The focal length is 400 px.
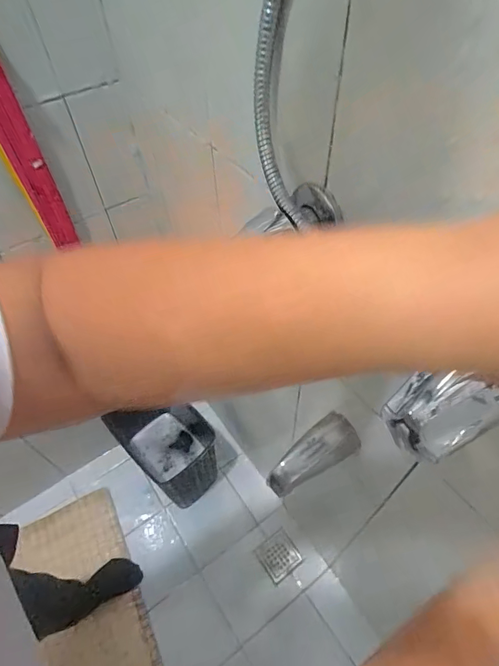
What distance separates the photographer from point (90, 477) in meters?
1.255

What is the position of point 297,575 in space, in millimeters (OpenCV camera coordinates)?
(132, 660, 1094)

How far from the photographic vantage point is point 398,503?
111.7 centimetres

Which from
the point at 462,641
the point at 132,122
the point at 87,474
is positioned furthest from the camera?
the point at 87,474

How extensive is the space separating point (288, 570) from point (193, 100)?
3.787 feet

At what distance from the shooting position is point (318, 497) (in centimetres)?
121.9

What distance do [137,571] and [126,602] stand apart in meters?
0.076

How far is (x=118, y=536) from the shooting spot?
115.8 cm

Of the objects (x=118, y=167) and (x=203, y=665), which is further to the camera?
(x=203, y=665)

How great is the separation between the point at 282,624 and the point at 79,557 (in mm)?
580

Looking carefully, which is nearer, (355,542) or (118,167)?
(118,167)

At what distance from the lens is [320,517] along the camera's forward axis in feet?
3.955

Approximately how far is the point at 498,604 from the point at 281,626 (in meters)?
0.944

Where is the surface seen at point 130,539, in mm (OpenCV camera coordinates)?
(-342, 591, 1152)

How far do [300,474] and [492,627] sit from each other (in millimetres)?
291

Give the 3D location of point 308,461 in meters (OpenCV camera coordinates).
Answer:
(0.083, 0.180, 0.565)

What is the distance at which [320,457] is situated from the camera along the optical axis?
565 millimetres

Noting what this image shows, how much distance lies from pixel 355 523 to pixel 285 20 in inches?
47.35

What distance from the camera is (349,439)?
563 millimetres

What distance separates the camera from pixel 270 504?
47.90 inches

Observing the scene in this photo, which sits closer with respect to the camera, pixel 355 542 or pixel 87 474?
pixel 355 542

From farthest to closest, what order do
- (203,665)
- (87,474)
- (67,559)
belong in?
(87,474), (67,559), (203,665)

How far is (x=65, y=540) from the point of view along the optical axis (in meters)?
1.141
